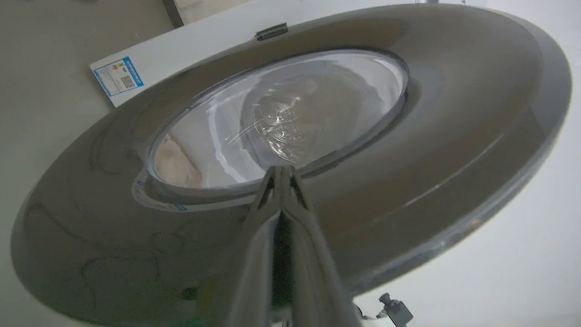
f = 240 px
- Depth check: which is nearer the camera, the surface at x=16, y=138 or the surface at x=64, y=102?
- The surface at x=16, y=138.
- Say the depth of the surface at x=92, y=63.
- Around 55.1 centimetres.
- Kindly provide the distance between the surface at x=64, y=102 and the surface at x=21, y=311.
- Around 39.4 centimetres.
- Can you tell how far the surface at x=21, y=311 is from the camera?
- Around 37.4 centimetres.
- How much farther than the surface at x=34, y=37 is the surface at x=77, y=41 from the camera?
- Around 8.4 centimetres.
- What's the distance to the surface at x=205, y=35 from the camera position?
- Around 49.4 centimetres.
